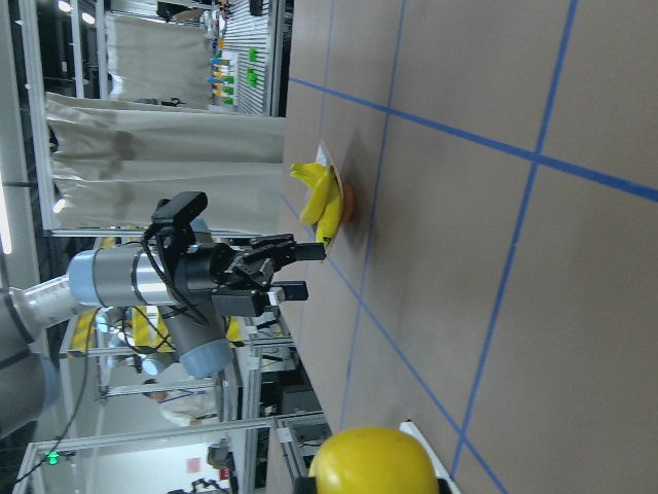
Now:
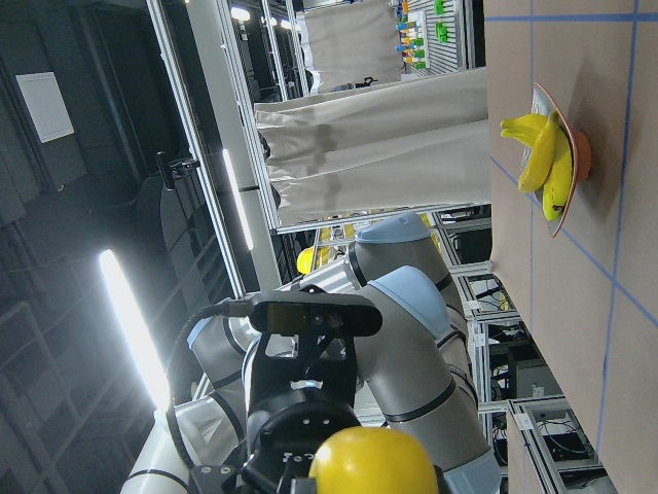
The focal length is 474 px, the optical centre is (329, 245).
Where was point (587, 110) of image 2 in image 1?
[354, 169]
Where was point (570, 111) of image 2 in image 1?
[343, 168]
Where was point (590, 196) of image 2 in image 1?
[350, 234]
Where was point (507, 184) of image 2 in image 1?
[291, 218]
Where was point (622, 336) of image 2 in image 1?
[361, 345]
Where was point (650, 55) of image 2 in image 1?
[395, 138]
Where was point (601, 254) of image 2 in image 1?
[353, 281]
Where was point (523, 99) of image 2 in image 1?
[311, 150]
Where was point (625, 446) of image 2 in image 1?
hidden
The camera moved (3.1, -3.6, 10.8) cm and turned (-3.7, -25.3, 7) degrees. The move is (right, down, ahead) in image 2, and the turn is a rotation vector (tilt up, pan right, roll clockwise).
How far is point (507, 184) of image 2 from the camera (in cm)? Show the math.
Match in image 1: (291, 218)
Lens distortion: small
With the camera's turn undone = (291, 218) rotated by (3.7, 25.3, -7) degrees = (503, 176)
Disparity in y = 176 − 184 = -8 px, too small to triangulate
Estimated depth ≈ 135.7 cm
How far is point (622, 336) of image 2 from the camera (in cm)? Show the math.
Match in image 1: (361, 345)
Lens distortion: small
With the camera's turn undone = (361, 345) rotated by (3.7, 25.3, -7) degrees = (604, 306)
Disparity in y = 306 − 336 = -30 px
Pixels from centre = 306 − 245 = 61 px
Depth = (focal length × move down − pixels from centre × move ahead) / disparity = (474 × (-3.6) − 61 × 10.8) / (-30) = (-1706.4 − 658.8) / (-30) = -2365.2 / (-30) = 78.8 cm
